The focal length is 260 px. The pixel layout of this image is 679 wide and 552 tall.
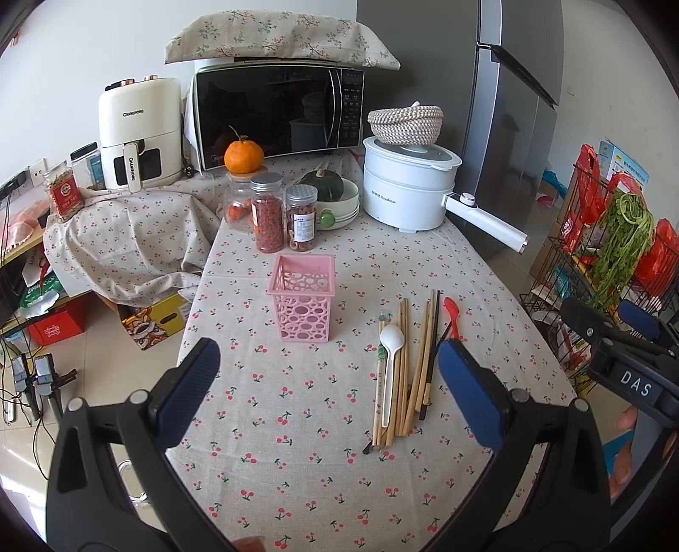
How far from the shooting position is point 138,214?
1.639ft

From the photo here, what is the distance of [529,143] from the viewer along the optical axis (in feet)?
2.237

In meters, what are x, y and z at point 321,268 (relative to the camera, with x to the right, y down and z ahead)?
(-0.009, 0.003, 0.355)

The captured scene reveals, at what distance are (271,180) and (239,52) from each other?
318 millimetres

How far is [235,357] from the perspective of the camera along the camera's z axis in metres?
0.325

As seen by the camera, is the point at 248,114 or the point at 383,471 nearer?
the point at 383,471

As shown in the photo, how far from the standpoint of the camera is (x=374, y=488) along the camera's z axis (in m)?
0.197

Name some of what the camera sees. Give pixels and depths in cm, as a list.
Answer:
- white electric pot (408, 184): 50.3 cm
- cream air fryer (138, 133): 43.2 cm
- white spoon (389, 365): 32.2 cm
- microwave (278, 112): 55.2 cm
- woven basket (405, 123): 47.5 cm
- pink holder (302, 303): 30.4 cm

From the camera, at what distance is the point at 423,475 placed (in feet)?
0.671

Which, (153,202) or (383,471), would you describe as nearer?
(383,471)

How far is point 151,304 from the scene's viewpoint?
23.84 inches

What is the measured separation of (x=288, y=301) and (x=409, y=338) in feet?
0.621

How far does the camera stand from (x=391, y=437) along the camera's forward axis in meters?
0.237

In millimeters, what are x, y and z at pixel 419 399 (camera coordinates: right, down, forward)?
(110, 160, 272)

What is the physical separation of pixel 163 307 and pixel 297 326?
51.3 centimetres

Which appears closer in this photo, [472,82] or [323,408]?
[323,408]

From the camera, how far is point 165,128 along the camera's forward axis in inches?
18.98

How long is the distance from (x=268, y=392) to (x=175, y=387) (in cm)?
24.9
